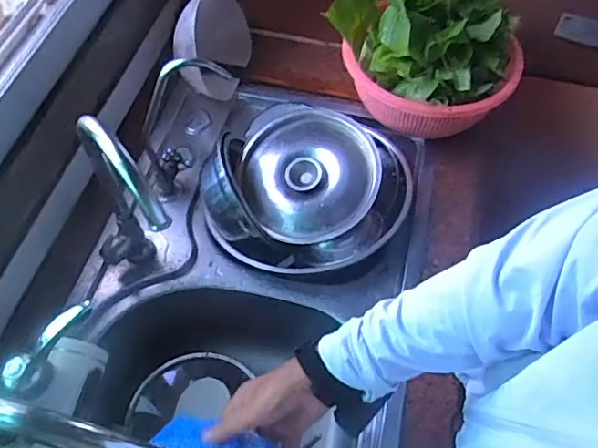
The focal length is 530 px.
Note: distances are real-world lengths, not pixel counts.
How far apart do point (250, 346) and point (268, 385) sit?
32.5 cm

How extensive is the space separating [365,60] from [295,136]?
0.467 ft

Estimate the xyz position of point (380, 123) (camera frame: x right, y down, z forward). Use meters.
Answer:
(0.127, -0.154, 0.821)

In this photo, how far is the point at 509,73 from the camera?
0.726 meters

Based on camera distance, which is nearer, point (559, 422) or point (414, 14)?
point (559, 422)

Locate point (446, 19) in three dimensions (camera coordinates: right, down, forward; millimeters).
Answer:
(204, -281, 743)

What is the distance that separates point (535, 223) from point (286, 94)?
1.816 ft

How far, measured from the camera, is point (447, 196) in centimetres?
74.6

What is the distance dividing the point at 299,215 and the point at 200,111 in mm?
269

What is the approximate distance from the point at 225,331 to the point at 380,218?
0.951 ft

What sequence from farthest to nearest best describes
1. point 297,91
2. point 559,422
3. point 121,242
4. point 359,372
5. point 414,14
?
1. point 297,91
2. point 414,14
3. point 121,242
4. point 359,372
5. point 559,422

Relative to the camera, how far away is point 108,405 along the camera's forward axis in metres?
0.733

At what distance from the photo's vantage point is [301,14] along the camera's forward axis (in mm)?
1219

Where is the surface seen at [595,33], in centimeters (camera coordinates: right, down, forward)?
(49.8, -31.9, 88.5)

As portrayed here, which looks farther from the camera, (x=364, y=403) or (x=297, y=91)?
(x=297, y=91)

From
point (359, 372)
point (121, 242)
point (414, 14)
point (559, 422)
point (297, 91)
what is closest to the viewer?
point (559, 422)

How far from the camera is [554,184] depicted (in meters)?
0.802

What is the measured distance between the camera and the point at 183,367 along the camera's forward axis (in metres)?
0.732

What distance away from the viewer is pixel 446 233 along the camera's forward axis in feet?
2.320

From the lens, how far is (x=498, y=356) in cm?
40.9

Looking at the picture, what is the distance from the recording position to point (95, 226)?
0.717 metres

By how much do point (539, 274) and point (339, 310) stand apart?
0.345 metres

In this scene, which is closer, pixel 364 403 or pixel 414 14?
pixel 364 403
